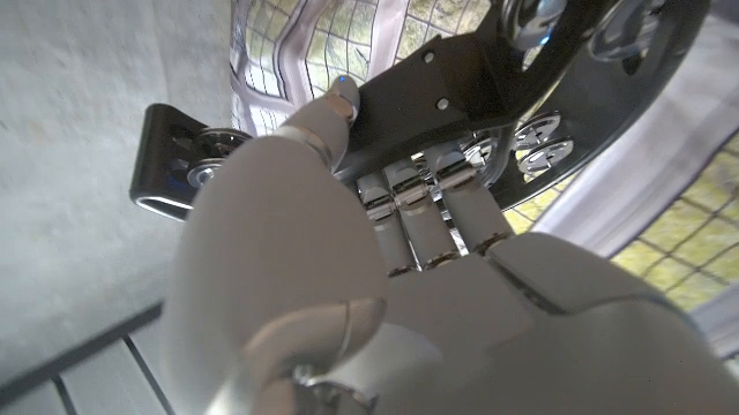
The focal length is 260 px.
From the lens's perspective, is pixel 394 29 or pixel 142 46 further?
pixel 142 46

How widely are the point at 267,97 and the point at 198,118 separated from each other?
314 millimetres

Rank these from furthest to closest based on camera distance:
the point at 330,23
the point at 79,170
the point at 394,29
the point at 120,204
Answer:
the point at 120,204, the point at 79,170, the point at 330,23, the point at 394,29

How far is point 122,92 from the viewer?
0.726 metres

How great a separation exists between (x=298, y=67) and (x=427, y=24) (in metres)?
0.337

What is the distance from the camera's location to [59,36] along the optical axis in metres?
0.608

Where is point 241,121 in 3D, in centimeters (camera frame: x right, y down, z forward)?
(-44.6, -31.1, 94.0)

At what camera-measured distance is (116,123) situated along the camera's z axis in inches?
29.49

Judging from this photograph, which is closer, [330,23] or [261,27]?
[330,23]

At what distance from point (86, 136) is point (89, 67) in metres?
0.175

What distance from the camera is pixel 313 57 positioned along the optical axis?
0.610 metres

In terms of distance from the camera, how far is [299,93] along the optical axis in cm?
72.2

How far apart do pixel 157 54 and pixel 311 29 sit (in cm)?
49.5

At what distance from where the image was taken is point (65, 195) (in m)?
0.778

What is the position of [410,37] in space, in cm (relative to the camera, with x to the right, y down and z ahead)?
(9.0, -31.2, 49.3)

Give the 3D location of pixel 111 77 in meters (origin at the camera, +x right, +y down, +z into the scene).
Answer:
(-0.684, -0.340, 0.697)

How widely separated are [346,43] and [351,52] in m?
0.019

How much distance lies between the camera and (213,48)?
85.2 centimetres

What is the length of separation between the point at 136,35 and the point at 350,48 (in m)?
0.613

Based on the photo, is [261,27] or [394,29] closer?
[394,29]

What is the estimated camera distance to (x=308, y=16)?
0.633 meters

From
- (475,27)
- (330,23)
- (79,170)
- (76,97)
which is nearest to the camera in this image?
(475,27)

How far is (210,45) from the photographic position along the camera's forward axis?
84.3cm
